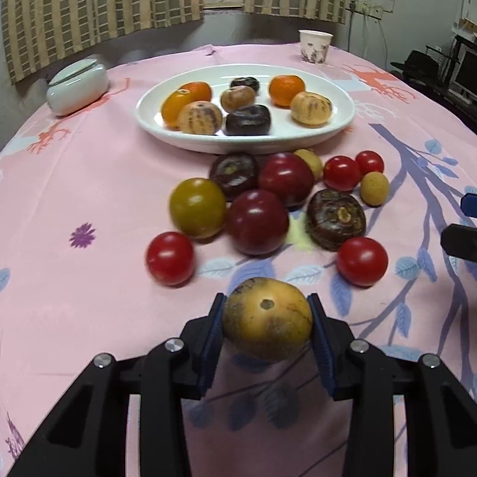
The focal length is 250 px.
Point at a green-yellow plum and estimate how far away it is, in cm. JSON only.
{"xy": [197, 207], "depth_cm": 14.2}
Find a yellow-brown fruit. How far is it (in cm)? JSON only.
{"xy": [267, 319], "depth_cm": 9.3}
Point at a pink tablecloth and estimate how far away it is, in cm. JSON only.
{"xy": [66, 174], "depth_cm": 19.9}
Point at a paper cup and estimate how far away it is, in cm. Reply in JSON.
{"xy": [315, 45], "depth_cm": 39.5}
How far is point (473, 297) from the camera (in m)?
0.138
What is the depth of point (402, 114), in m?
0.313
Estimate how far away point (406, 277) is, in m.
0.150
